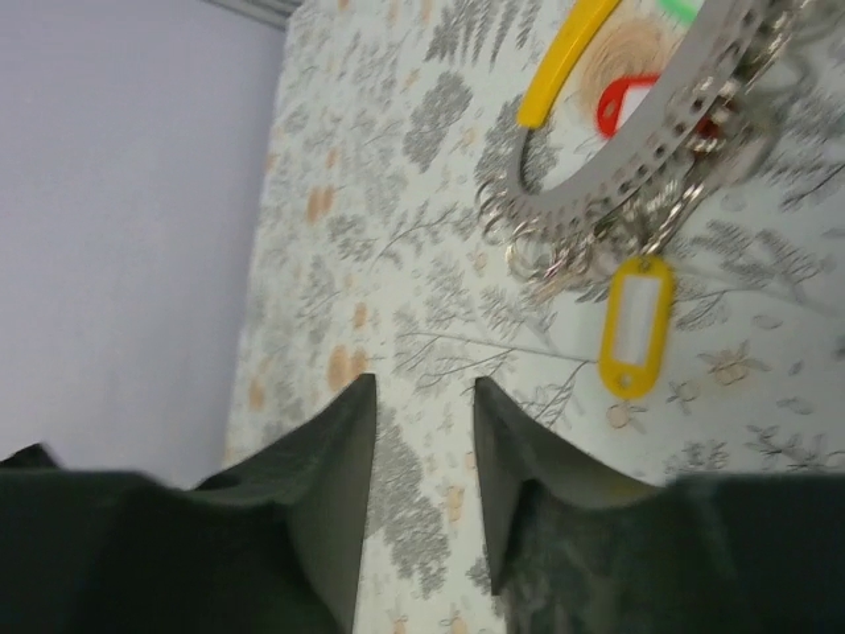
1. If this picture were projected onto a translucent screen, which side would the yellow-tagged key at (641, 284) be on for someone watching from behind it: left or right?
left
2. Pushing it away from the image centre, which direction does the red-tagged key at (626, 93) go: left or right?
right
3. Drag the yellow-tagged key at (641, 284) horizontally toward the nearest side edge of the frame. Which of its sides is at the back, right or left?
left
